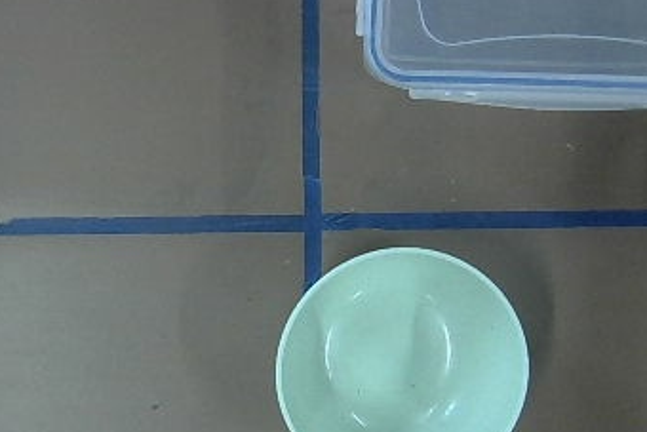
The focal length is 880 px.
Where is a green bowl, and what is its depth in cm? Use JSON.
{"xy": [404, 353], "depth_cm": 52.0}
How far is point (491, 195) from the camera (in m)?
0.514
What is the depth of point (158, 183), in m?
0.511
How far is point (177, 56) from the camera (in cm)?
50.2
